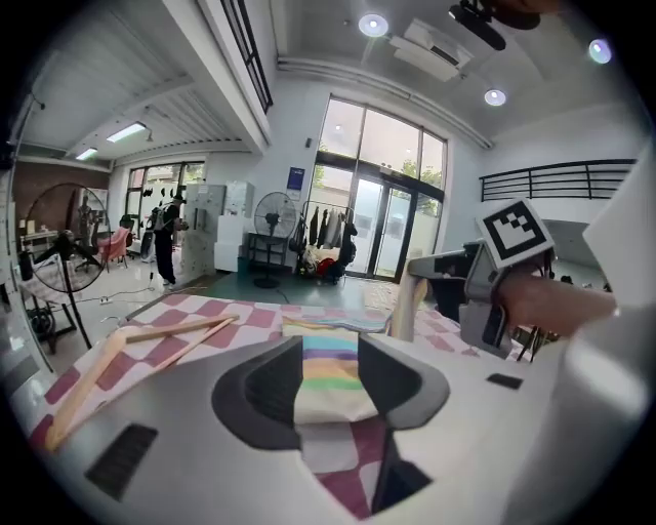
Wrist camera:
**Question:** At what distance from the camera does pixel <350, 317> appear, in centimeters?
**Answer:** 43.8 centimeters

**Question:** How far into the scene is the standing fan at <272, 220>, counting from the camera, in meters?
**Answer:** 2.148 meters

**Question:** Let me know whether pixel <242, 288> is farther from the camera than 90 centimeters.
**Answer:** Yes

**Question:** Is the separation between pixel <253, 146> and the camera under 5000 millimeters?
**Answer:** Yes

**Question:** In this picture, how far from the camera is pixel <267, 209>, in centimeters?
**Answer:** 221.3 centimeters

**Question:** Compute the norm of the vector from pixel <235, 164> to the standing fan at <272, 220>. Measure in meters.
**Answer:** 1.802 meters

